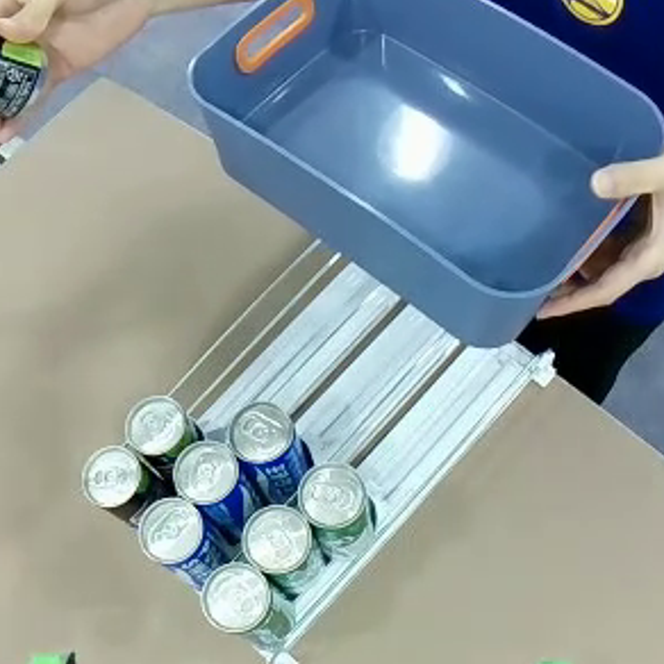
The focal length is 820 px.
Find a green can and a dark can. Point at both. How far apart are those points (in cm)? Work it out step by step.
Green can: pixel (337, 503), depth: about 60.5 cm
Dark can: pixel (267, 440), depth: about 62.8 cm
Gap in the image plane: about 7.1 cm
Depth gap = 62.8 - 60.5 = 2.3 cm
Straight-line distance = sqrt(gap in the image plane^2 + depth gap^2) = sqrt(7.1^2 + 2.3^2) = 7.5 cm
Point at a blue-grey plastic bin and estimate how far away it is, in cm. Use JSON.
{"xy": [421, 128], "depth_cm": 59.2}
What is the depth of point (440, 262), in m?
0.467
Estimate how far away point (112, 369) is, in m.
0.831
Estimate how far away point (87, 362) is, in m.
0.838
